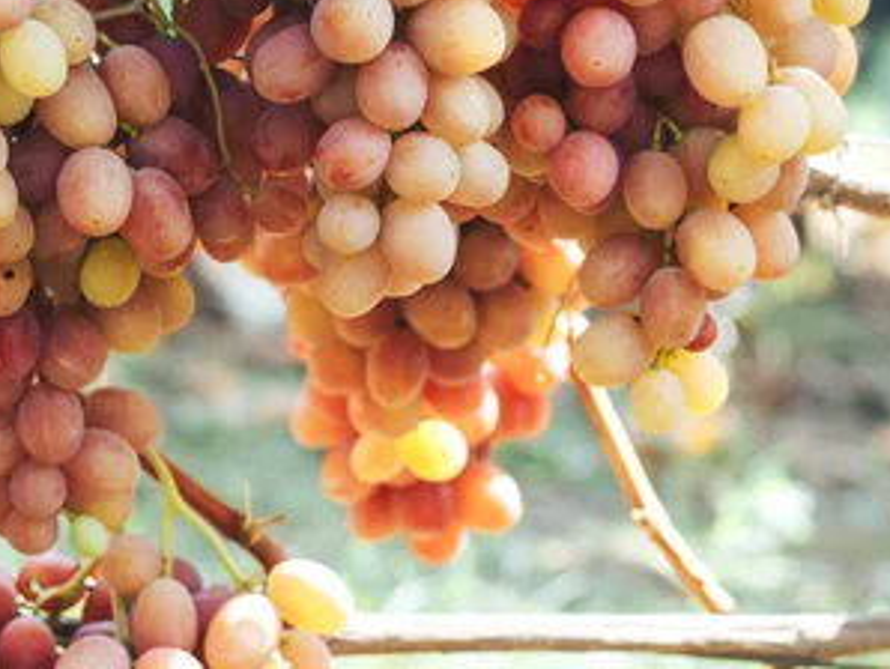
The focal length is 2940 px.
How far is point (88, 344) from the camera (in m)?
0.838
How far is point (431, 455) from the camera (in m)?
1.039
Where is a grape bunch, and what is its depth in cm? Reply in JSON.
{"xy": [16, 156], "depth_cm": 82.1}
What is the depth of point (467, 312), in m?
0.938
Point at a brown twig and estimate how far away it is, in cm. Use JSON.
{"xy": [649, 503], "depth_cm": 105.3}
